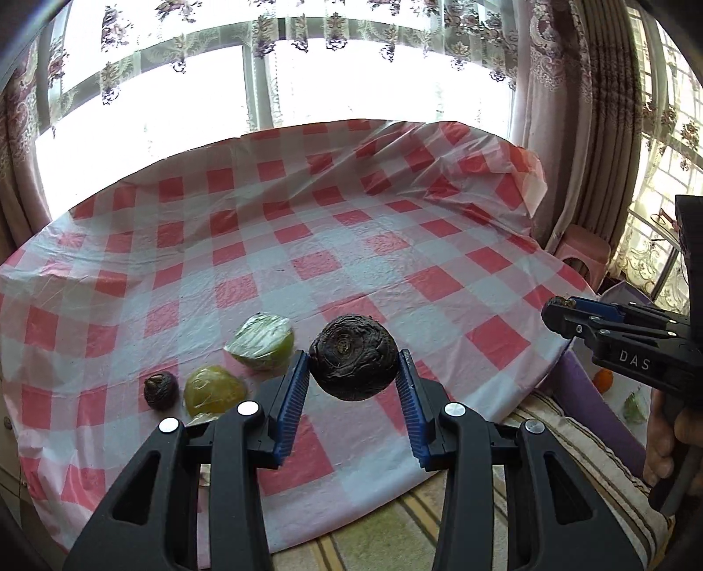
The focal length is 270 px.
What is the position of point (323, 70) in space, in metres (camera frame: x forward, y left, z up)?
(0.527, 0.076, 0.577)

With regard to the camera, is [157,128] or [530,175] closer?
[530,175]

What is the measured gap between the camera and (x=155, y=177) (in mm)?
421

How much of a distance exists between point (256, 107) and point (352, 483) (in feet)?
2.528

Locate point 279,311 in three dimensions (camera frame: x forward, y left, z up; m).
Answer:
(0.299, 0.083, -0.022)

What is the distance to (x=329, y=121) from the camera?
0.561 metres

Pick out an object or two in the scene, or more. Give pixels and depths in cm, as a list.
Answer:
- dark corm (354, 364): 11.2 cm

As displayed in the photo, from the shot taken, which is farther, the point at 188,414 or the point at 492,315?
the point at 492,315

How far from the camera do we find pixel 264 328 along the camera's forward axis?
0.237 m

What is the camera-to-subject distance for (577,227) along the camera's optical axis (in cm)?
98.6

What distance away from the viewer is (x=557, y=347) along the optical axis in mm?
233

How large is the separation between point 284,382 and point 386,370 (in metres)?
0.044

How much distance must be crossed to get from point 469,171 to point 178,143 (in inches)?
25.67

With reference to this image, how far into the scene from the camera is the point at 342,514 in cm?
13.7

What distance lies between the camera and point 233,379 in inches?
8.31

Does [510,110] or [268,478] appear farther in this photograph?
[510,110]

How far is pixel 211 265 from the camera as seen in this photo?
0.385 metres

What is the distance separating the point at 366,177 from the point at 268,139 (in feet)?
0.791
